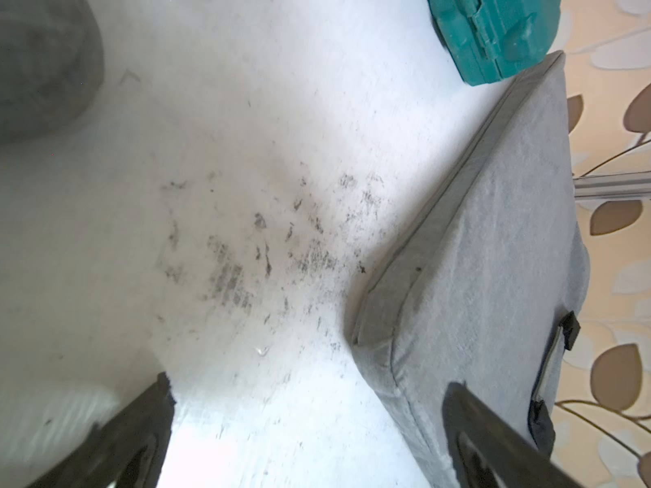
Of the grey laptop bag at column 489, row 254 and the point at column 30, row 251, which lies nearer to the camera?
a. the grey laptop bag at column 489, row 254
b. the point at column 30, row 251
b.
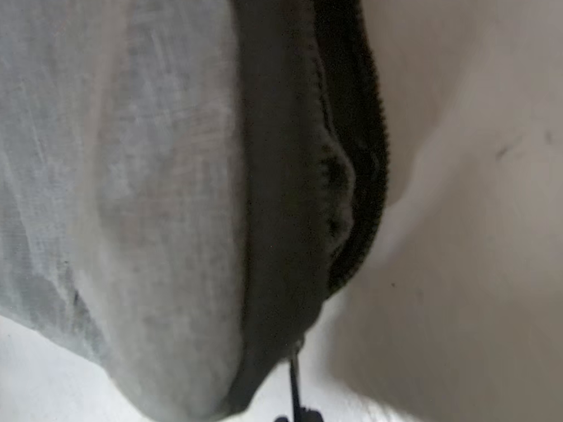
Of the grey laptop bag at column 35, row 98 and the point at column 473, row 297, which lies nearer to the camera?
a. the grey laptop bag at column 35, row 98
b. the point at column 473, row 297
b.
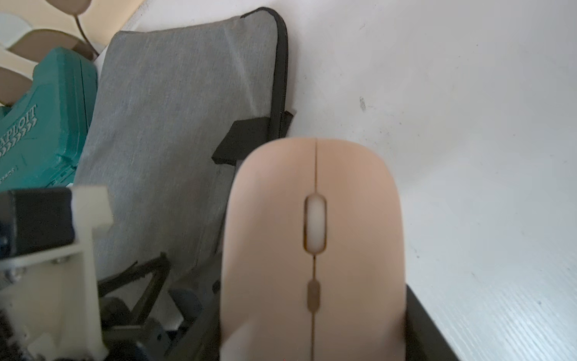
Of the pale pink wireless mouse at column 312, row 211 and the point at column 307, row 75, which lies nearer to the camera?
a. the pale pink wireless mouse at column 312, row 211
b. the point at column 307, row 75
a.
